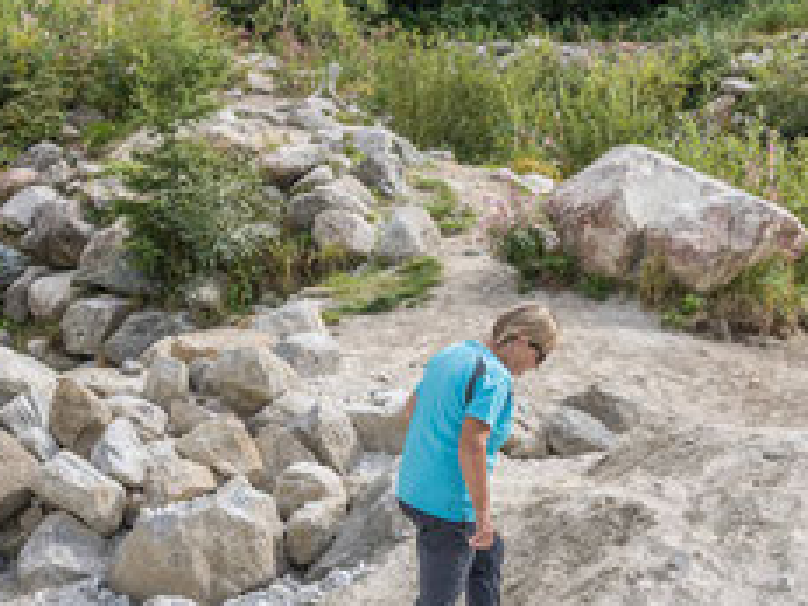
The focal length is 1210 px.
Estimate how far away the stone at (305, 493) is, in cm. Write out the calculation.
Edge pixels: (273, 497), (341, 477)
Real size ≈ 31.0 cm
Size in pixels = √((341 − 273)² + (497 − 477)²) = 71 px
Distance from the camera = focal length × real size ÷ size in pixels = 1210 × 31.0 ÷ 71 = 528.3 cm
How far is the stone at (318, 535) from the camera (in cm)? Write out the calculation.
Edge pixels: (343, 500), (289, 565)
Real size ≈ 35.5 cm
Size in pixels = √((343 − 289)² + (565 − 500)²) = 85 px
Distance from the camera = focal length × real size ÷ size in pixels = 1210 × 35.5 ÷ 85 = 505.4 cm
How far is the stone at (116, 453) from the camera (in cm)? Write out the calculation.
Edge pixels: (93, 443), (146, 479)
Real size ≈ 28.4 cm
Size in pixels = √((146 − 93)² + (479 − 443)²) = 64 px
Distance from the camera = focal length × real size ÷ size in pixels = 1210 × 28.4 ÷ 64 = 536.9 cm
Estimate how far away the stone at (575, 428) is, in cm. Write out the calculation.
Edge pixels: (543, 435), (616, 435)
Real size ≈ 35.6 cm
Size in pixels = 616 − 543 = 73 px
Distance from the camera = focal length × real size ÷ size in pixels = 1210 × 35.6 ÷ 73 = 590.1 cm
